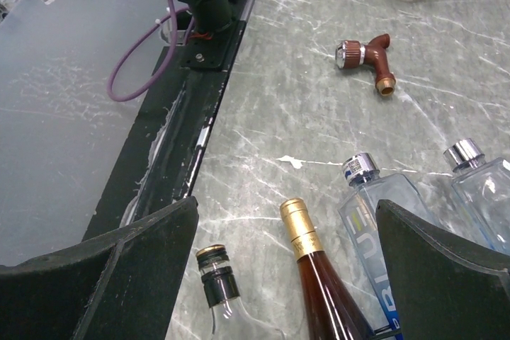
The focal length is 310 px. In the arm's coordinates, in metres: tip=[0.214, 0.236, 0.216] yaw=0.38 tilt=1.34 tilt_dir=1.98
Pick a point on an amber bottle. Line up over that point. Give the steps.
Amber bottle: at (338, 322)
Where the gripper would land: (308, 264)
Gap right in the picture ≈ 0.025 m
Gap up in the picture ≈ -0.050 m
Picture right, in the arm's axes = (cos(yaw), sin(yaw)) = (cos(0.38), sin(0.38)) = (0.929, 0.371)
Picture up, in the arm's axes = (-sin(yaw), cos(yaw)) = (-0.371, 0.929)
Move = gap right × picture right + gap up × picture up = 0.025 × (0.929, 0.371) + (-0.050) × (-0.371, 0.929) = (0.042, -0.037) m
New position = tip + move = (0.214, 0.236) + (0.042, -0.037) = (0.256, 0.199) m
Length of the move = √(0.042² + (-0.037)²) = 0.056 m
Lined up to begin with (within 0.02 m)? 0.056 ≥ 0.02, so no
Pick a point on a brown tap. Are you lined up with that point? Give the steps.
Brown tap: at (356, 53)
Where the gripper would land: (308, 264)
Gap right in the picture ≈ 0.069 m
Gap up in the picture ≈ 0.286 m
Picture right, in the arm's axes = (cos(yaw), sin(yaw)) = (cos(0.38), sin(0.38)) = (0.929, 0.371)
Picture up, in the arm's axes = (-sin(yaw), cos(yaw)) = (-0.371, 0.929)
Move = gap right × picture right + gap up × picture up = 0.069 × (0.929, 0.371) + 0.286 × (-0.371, 0.929) = (-0.042, 0.291) m
New position = tip + move = (0.214, 0.236) + (-0.042, 0.291) = (0.172, 0.527) m
Length of the move = √((-0.042)² + 0.291²) = 0.294 m
Lined up (within 0.02 m)? 0.294 ≥ 0.02, so no
